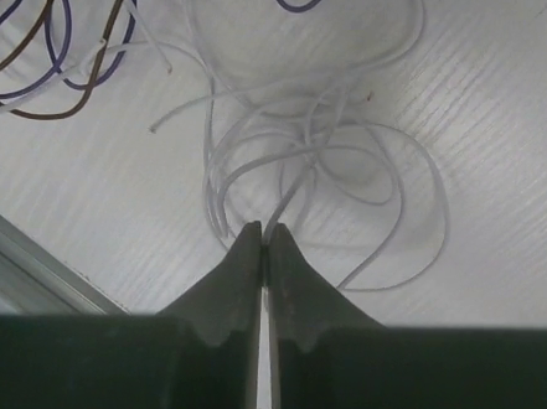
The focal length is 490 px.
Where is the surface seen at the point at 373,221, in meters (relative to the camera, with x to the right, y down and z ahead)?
(0.038, 0.006, 0.184)

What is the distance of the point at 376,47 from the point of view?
16.1 centimetres

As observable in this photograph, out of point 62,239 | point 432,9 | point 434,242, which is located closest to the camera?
point 432,9

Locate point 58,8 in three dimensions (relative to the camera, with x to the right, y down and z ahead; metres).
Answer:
(-0.079, -0.072, 0.173)

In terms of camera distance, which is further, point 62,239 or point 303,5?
point 62,239

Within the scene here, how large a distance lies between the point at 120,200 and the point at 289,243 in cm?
9.8

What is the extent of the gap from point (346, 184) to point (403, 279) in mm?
45

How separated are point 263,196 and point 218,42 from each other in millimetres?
59

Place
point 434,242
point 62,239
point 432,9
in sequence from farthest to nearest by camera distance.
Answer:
1. point 62,239
2. point 434,242
3. point 432,9

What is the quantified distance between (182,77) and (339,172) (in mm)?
67

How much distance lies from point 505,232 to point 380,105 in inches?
2.59

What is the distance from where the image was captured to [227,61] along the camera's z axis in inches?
6.71

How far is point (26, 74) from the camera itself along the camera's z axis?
0.605 ft

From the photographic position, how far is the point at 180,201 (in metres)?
0.19

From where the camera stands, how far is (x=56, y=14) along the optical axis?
17.4cm

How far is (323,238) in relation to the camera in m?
0.19

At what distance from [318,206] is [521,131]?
7.5 cm

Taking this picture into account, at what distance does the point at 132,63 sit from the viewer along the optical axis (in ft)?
0.58

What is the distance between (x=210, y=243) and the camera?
19.9 cm

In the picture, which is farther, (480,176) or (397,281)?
(397,281)

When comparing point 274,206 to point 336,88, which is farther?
point 274,206

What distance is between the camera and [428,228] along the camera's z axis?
0.18 metres

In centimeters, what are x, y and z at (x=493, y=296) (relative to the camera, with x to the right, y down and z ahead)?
(8.4, 3.5, 18.7)
